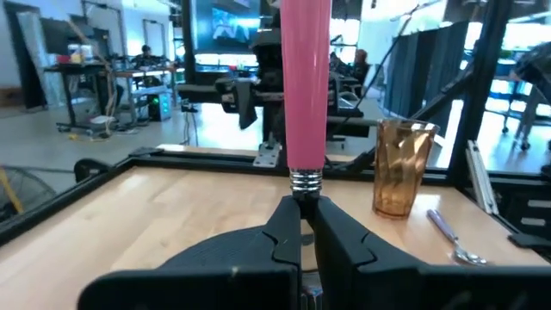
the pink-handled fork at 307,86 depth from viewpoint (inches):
3.8
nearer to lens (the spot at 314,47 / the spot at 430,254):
spot at 314,47
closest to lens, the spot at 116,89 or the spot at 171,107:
spot at 116,89
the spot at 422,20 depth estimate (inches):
161.5
